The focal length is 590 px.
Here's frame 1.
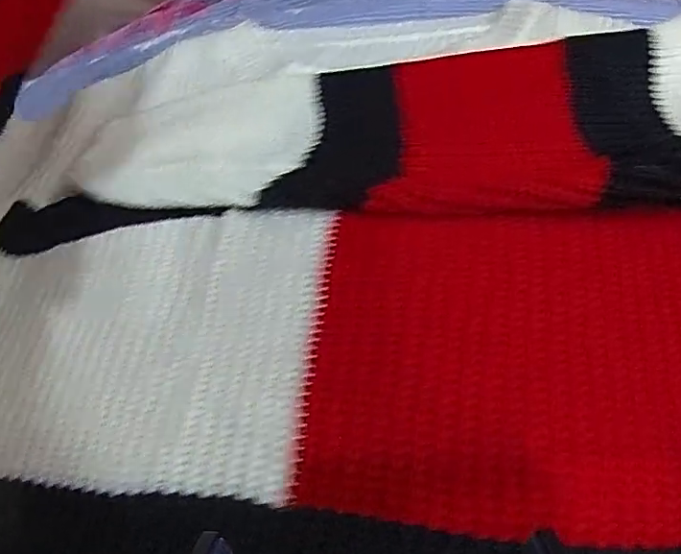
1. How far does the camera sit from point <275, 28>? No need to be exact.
The depth at point <275, 28> is 47 centimeters.
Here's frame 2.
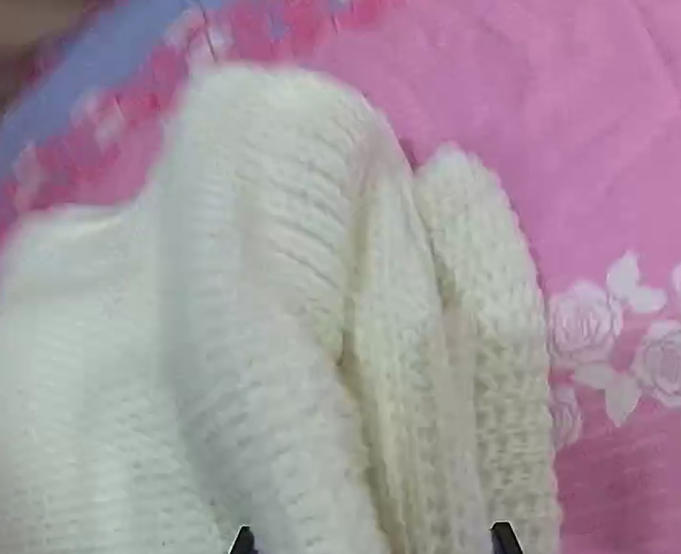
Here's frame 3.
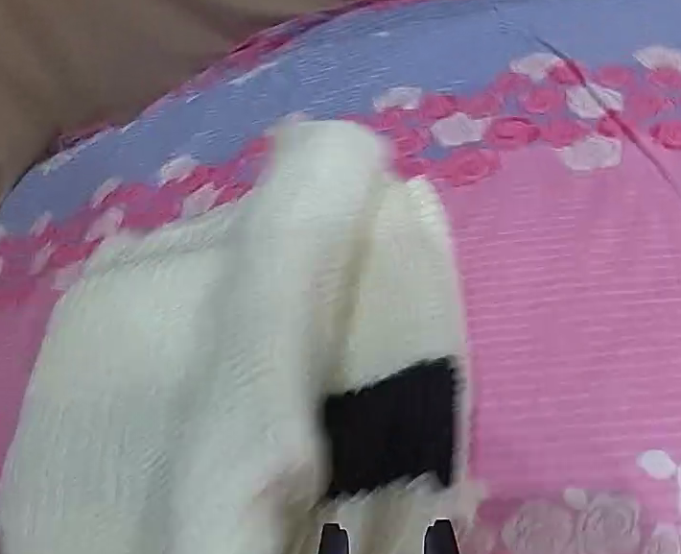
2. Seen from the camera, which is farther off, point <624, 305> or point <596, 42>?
Checking point <624, 305> against point <596, 42>, the farther from the camera turns out to be point <596, 42>.
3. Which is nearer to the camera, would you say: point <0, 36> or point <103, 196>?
Of the two, point <0, 36> and point <103, 196>, the one nearest the camera is point <103, 196>.
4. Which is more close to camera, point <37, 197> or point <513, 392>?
Comparing point <37, 197> with point <513, 392>, the nearer to the camera is point <513, 392>.
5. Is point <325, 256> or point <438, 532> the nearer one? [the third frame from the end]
Of the two, point <325, 256> and point <438, 532>, the one nearest the camera is point <438, 532>.
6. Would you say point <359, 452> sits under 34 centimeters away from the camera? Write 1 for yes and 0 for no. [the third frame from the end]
1
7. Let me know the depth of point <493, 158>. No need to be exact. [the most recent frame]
The distance from the camera to point <493, 158> is 34 centimeters.
